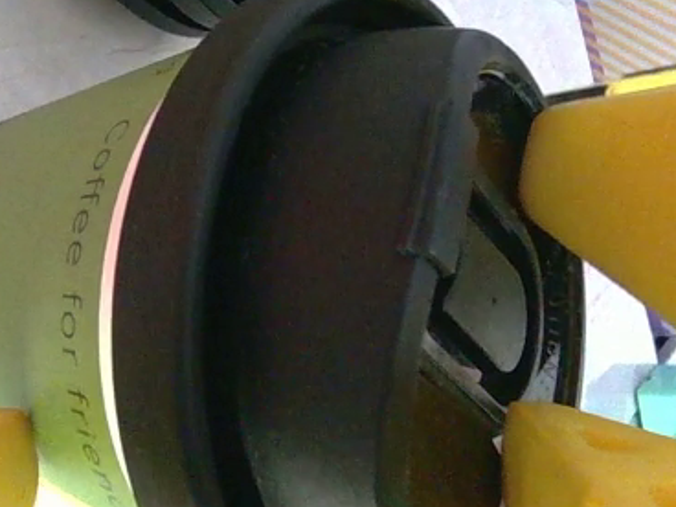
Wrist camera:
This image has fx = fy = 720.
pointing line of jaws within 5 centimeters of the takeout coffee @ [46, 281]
Yep.
